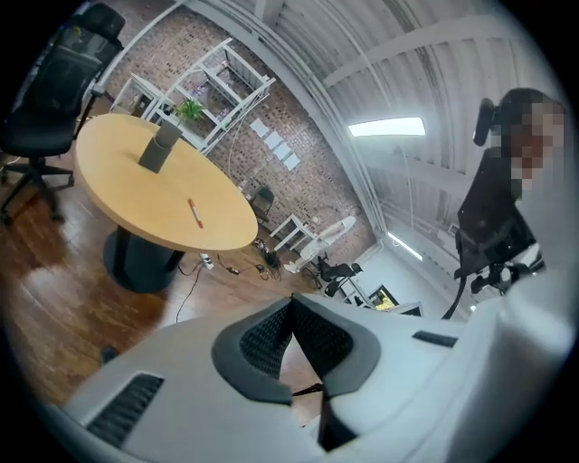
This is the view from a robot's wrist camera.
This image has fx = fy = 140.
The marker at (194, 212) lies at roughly 16 in from the camera.
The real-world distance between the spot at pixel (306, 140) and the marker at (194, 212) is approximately 103 in.
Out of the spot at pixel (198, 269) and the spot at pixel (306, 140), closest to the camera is the spot at pixel (198, 269).
